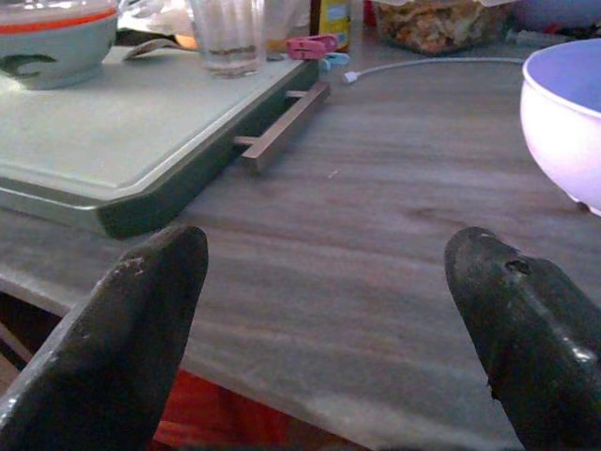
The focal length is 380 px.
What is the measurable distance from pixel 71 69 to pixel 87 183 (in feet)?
0.664

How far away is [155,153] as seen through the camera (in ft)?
0.772

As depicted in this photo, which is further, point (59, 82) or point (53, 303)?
point (59, 82)

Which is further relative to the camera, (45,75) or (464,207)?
(45,75)

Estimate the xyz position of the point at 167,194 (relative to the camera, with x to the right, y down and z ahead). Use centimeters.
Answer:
(-7.4, -1.7, 20.9)

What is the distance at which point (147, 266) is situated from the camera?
2.81 inches

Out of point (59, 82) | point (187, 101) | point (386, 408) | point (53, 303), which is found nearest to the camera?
point (386, 408)

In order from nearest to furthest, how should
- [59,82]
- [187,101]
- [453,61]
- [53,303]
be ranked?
[53,303], [187,101], [59,82], [453,61]

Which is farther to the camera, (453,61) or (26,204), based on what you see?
(453,61)

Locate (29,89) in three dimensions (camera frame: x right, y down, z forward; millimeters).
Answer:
(-255, -127, 354)

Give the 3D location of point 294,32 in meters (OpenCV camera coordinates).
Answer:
(-0.010, -0.215, 0.422)

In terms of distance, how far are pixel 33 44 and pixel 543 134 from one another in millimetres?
375

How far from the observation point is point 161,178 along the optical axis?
0.211 metres

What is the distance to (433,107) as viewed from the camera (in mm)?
312

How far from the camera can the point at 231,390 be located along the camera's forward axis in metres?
0.141

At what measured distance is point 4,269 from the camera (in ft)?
0.633

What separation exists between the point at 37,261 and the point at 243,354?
0.127 metres

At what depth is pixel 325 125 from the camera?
0.977ft

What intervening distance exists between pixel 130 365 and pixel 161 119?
9.85 inches

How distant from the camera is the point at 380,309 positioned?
6.20 inches

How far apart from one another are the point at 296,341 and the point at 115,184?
0.135m

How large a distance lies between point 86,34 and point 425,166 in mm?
312

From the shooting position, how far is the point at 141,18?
0.428 metres
